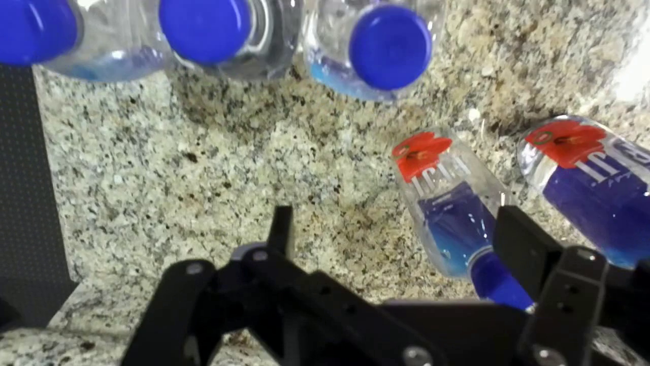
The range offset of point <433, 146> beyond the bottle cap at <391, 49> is 0.164 metres.
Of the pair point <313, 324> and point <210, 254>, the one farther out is point <210, 254>.
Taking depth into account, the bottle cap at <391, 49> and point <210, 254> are 0.331 metres apart.
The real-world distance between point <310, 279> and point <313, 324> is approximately 0.011 metres.
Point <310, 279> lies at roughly 0.095 metres from the camera.
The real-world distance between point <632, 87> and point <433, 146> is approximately 0.193 metres.
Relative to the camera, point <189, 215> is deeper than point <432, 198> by 0.128 metres.
